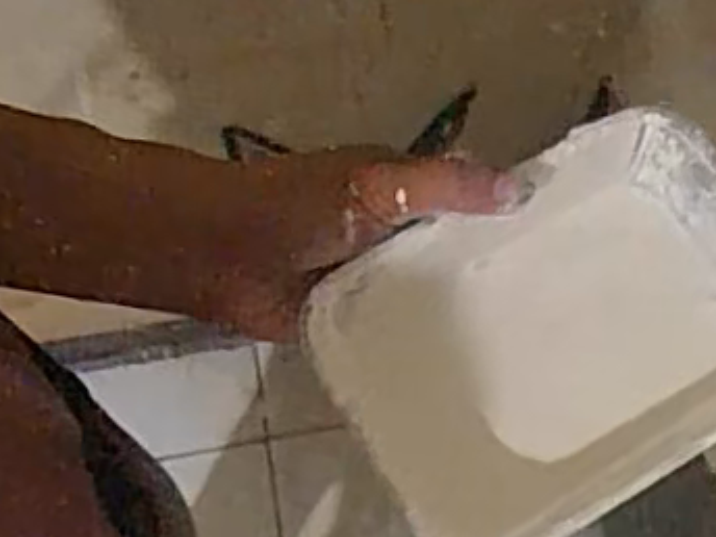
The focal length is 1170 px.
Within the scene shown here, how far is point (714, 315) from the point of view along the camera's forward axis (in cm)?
44.9

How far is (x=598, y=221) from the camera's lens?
45.9cm

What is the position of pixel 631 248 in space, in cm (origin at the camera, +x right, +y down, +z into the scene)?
(10.8, -0.8, 45.6)

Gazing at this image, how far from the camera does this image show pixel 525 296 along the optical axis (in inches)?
17.99

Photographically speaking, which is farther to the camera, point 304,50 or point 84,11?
point 304,50

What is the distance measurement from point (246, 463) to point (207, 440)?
5.6cm

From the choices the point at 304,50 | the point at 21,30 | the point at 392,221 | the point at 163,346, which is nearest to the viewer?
the point at 392,221

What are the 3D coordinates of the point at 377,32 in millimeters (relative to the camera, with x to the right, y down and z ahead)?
(15, -177, 869)

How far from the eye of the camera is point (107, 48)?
807mm

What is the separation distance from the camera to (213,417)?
1434mm

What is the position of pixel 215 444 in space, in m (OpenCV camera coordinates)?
(-0.171, 0.211, 1.433)

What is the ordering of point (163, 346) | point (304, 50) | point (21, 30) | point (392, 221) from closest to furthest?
point (392, 221) < point (21, 30) < point (304, 50) < point (163, 346)

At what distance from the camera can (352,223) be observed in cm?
42.3

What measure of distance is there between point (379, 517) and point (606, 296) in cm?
96.2

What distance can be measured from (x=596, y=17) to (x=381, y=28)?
0.551 feet

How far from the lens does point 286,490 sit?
4.614 feet

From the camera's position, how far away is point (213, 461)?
143.0 centimetres

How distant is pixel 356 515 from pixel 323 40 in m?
0.692

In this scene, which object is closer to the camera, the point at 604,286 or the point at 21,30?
the point at 604,286

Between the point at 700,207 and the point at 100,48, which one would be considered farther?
the point at 100,48

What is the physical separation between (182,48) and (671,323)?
1.604 feet

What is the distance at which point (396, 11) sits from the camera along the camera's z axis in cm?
86.7
